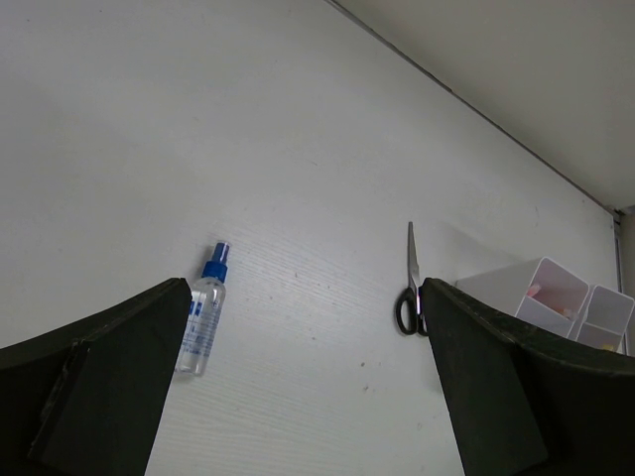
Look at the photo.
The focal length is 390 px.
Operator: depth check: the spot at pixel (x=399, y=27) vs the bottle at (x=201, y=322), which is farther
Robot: spot at pixel (x=399, y=27)
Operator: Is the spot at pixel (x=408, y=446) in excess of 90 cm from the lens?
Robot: Nope.
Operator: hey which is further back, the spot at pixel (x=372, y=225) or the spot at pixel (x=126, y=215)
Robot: spot at pixel (x=372, y=225)
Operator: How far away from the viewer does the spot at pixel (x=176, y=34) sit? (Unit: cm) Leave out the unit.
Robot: 44.5
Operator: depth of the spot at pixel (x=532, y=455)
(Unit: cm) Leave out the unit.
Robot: 7.6
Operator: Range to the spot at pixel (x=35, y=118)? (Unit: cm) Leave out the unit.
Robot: 35.4
